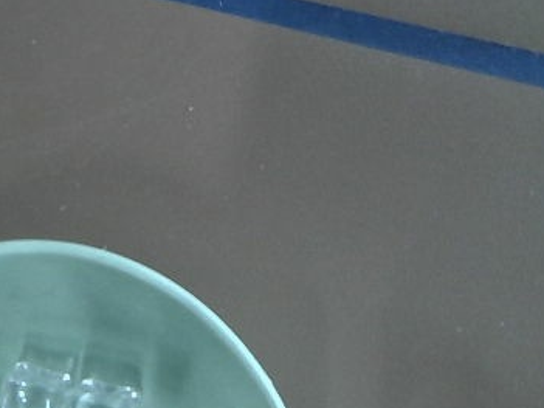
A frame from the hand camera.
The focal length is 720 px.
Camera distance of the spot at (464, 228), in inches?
8.6
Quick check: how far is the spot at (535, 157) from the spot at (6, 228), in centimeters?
16.3
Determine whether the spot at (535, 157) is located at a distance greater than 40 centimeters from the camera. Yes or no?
No
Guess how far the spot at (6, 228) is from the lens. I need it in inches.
8.9
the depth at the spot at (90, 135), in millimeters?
226
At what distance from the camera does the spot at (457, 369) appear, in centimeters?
21.5
